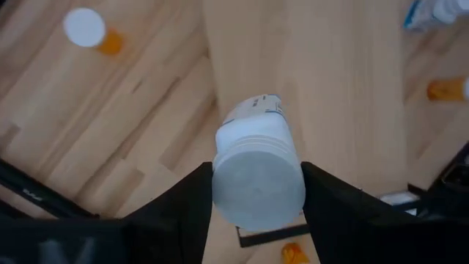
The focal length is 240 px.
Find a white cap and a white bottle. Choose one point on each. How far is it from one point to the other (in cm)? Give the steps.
White cap: at (83, 22), depth ≈ 27.8 cm
White bottle: at (258, 182), depth ≈ 9.3 cm
Difference in the image plane ≈ 24.2 cm
Depth difference = 27.8 - 9.3 = 18.5 cm
Distance = √(difference in the image plane² + depth difference²) = √(24.2² + 18.5²) = 30.5 cm
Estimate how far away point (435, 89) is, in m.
0.399
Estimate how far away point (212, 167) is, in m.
0.098
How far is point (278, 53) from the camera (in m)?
0.230
